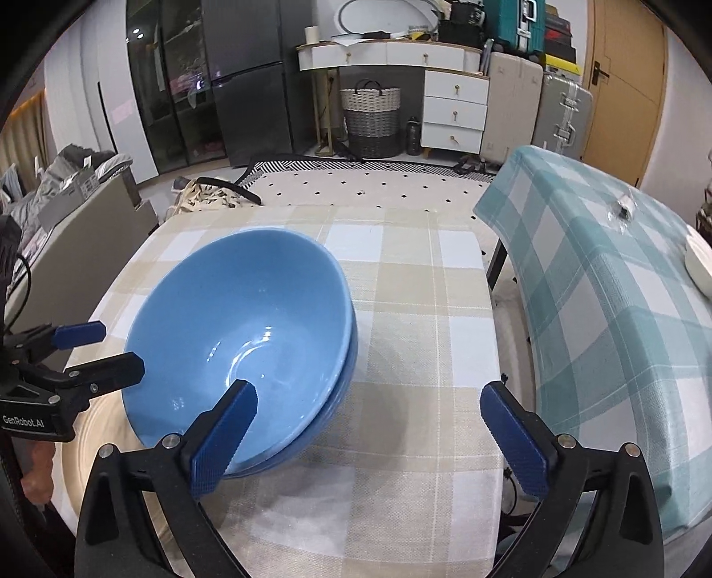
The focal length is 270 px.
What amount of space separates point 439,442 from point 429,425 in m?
0.017

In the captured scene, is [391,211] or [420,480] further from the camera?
[391,211]

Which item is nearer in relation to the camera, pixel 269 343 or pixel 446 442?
pixel 446 442

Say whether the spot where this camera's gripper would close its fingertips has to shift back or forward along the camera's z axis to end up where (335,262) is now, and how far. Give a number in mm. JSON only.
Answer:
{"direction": "forward", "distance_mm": 26}

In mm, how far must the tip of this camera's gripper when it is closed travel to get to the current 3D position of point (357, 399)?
99

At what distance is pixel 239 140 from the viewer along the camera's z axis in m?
1.359

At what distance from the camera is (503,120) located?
3.605ft

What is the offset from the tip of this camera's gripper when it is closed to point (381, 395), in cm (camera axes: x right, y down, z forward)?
(0.9, 3.7, 9.2)

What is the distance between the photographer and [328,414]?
11.8 centimetres

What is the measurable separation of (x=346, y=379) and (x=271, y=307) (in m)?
0.117

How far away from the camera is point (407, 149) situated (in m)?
1.461

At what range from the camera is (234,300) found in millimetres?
211

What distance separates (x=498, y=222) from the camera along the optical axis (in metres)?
0.517

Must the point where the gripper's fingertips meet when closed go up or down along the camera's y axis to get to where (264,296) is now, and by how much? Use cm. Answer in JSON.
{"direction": "up", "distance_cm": 4.5}

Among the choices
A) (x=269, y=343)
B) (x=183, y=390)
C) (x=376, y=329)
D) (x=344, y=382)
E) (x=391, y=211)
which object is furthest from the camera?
(x=391, y=211)

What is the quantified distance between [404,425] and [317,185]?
125.4 centimetres

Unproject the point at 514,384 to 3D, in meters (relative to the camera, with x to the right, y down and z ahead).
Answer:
(0.358, 0.189, 0.584)

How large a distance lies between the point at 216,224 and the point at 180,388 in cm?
33.4

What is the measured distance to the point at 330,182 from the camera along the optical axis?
4.046 feet

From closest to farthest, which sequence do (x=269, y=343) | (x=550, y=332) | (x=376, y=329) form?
(x=269, y=343) < (x=376, y=329) < (x=550, y=332)

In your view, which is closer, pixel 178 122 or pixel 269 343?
pixel 269 343

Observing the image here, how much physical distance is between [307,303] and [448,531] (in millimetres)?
205

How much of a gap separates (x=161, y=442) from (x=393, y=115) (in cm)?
166.8

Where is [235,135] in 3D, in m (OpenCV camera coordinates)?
(-0.849, -1.096, 1.327)

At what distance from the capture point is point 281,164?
1416mm

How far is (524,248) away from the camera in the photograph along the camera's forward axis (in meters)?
0.413

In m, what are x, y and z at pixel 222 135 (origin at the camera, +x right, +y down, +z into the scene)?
(-1.017, -1.198, 1.413)
